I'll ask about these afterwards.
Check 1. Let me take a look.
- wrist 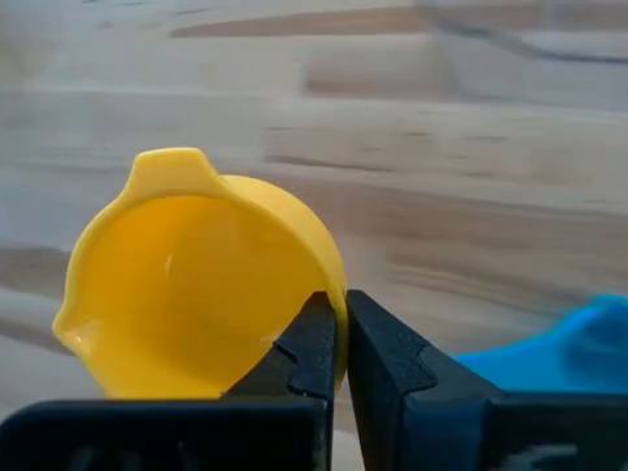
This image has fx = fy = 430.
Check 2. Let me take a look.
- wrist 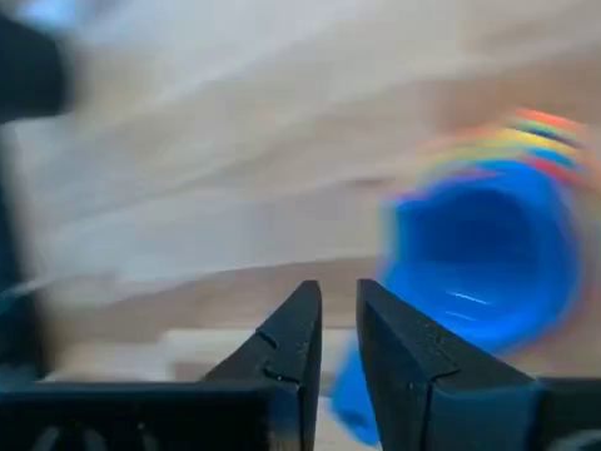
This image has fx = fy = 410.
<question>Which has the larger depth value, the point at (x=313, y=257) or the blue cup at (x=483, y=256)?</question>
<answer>point at (x=313, y=257)</answer>
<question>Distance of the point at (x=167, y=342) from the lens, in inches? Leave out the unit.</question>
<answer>13.4</answer>
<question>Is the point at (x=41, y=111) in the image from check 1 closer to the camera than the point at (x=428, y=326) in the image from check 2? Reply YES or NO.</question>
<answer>NO</answer>
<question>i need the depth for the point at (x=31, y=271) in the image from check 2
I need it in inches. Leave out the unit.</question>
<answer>17.8</answer>
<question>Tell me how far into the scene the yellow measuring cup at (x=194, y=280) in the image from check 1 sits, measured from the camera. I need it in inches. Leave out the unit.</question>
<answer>5.3</answer>
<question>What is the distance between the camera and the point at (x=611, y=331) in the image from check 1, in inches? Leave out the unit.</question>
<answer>8.7</answer>
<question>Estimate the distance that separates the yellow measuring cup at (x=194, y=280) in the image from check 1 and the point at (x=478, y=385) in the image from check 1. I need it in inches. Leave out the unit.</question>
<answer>3.7</answer>
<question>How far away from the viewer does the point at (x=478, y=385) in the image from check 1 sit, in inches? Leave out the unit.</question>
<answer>2.5</answer>
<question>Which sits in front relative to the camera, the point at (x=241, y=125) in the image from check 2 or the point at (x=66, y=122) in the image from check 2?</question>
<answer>point at (x=241, y=125) in the image from check 2</answer>
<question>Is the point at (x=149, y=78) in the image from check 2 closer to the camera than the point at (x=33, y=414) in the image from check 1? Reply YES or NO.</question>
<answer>NO</answer>
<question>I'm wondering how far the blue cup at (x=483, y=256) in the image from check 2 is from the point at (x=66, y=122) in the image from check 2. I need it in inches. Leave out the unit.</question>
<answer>15.3</answer>
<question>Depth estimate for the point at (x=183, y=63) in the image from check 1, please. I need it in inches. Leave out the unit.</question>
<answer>12.8</answer>
